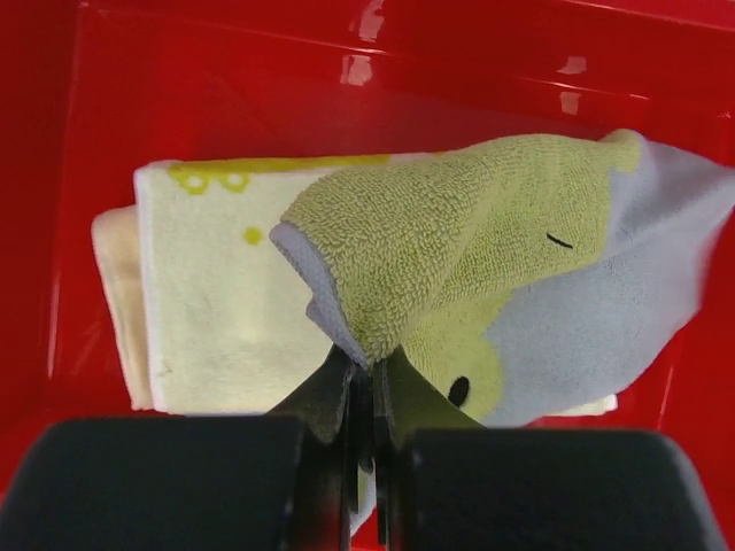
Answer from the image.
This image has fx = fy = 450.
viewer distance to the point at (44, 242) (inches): 10.3
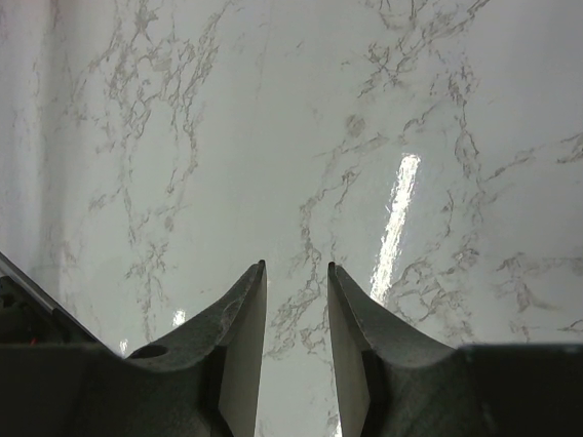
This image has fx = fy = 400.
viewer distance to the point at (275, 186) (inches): 10.9
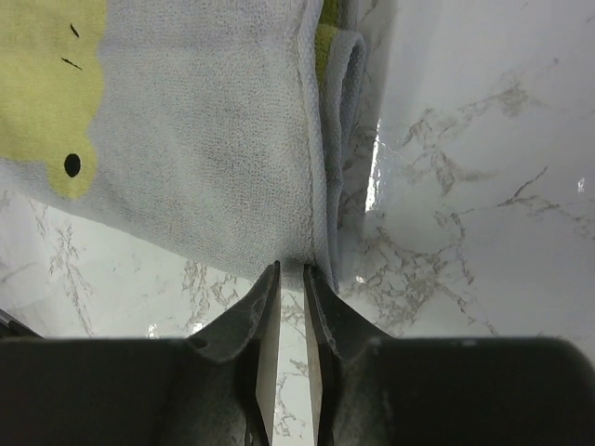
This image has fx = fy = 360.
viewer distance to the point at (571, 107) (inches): 3.9
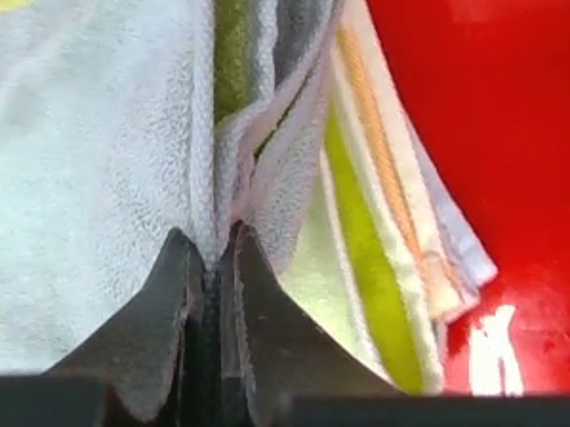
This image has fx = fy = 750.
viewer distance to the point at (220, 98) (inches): 6.0
